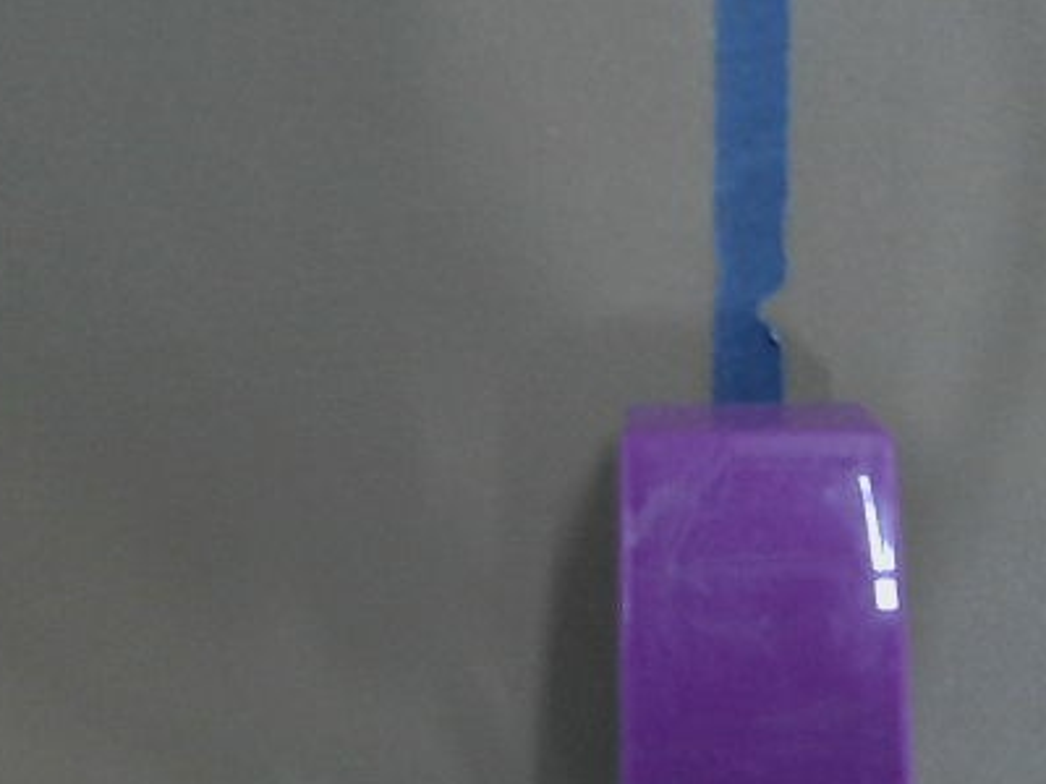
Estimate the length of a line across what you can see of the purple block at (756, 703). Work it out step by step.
True span ≈ 3.1 cm
Endpoints: (624, 704), (907, 702)
Span in pixels = √((907 - 624)² + (704 - 702)²) = 283 px
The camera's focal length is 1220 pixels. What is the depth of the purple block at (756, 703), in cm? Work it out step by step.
Depth = focal length × true span / span in pixels = 1220 × 3.1 / 283 = 13.4 cm
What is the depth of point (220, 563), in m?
0.169
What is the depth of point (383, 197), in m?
0.163
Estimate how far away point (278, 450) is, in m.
0.167
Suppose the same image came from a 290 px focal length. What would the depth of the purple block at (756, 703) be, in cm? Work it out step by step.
Depth = focal length × true span / span in pixels = 290 × 3.1 / 283 = 3.2 cm
